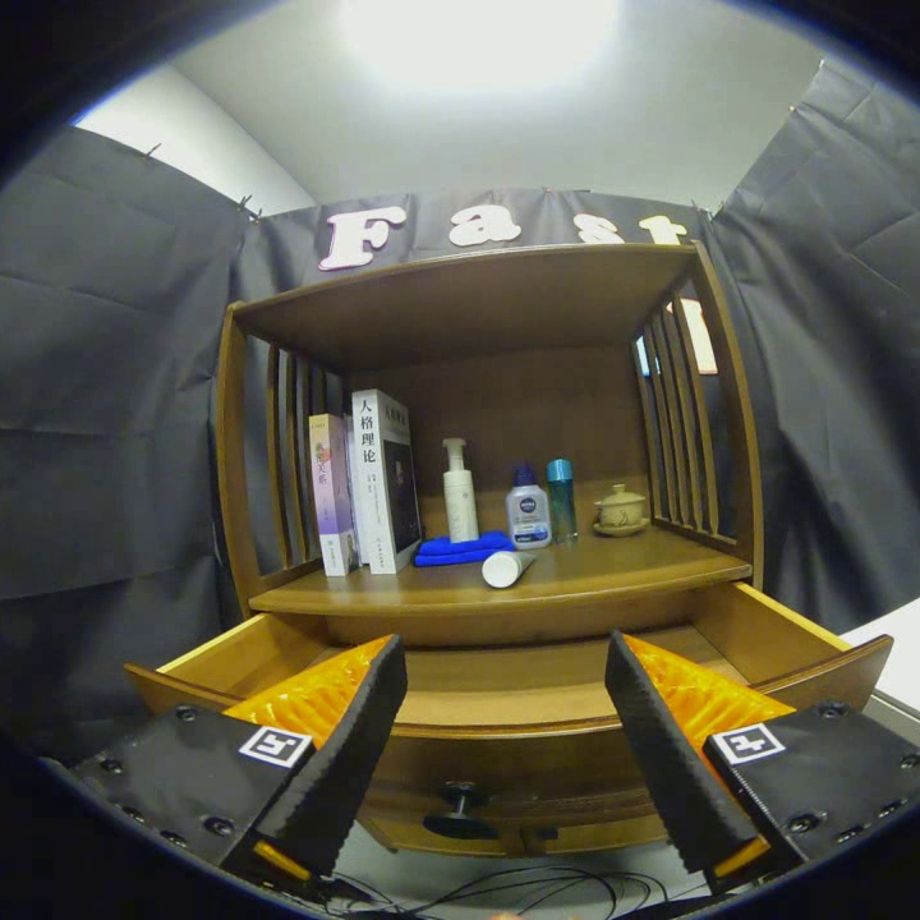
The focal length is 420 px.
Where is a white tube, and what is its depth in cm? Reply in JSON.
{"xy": [507, 567], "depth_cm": 39.9}
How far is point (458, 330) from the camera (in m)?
0.56
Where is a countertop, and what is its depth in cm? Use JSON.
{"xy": [605, 578], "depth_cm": 40.2}
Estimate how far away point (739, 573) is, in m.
0.35
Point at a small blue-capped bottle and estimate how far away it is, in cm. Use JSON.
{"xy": [528, 507], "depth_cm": 59.0}
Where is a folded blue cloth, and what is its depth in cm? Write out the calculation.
Position in the image: (461, 550)
Edge pixels: (417, 554), (511, 544)
Size in the image = sqrt((511 - 417)^2 + (554 - 544)^2) = 95 px
Actual size ≈ 12.7 cm
Depth = focal length * actual size / size in the image = 420 * 12.7 / 95 = 56.1 cm
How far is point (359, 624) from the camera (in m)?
0.47
